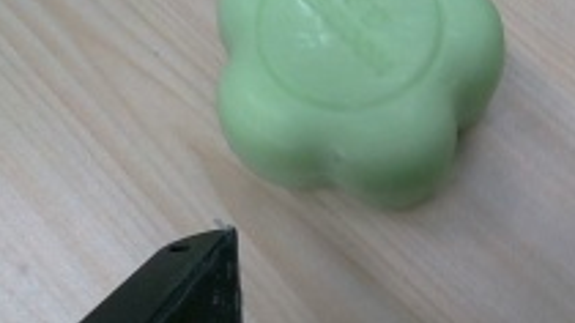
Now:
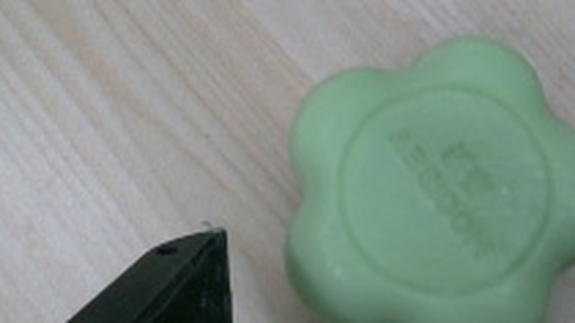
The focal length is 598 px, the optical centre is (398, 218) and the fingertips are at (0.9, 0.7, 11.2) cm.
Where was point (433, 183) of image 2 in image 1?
[338, 21]
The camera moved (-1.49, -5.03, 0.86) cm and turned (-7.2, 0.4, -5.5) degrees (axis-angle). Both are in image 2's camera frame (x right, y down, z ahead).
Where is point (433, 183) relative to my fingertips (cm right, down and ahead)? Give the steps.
Same point in image 1: (338, 21)
Lens distortion: small
Without the rotation = (338, 21) rotated by (7.2, -0.4, 5.5) degrees = (354, -72)
Disparity in y = -72 - 183 = -255 px
Pixels from centre = -72 - 218 = -290 px
Depth = (focal length * move down - pixels from centre * move ahead) / disparity = (598 * (-5.03) - (-290) * 0.86) / (-255) = (-3007.94 - (-249.4)) / (-255) = -2758.54 / (-255) = 10.8 cm
Right of the camera = (x - centre x) * depth / focal length = (433 - 398) * 10.8 / 598 = 0.6 cm
Down from the camera = (y - centre y) * depth / focal length = (183 - 218) * 10.8 / 598 = -0.6 cm
Offset = (right, down, depth) - fingertips = (0.6, -0.6, 10.8) - (0.9, 0.7, 11.2) = (-0.3, -1.3, -0.4) cm
Between the fingers? maybe
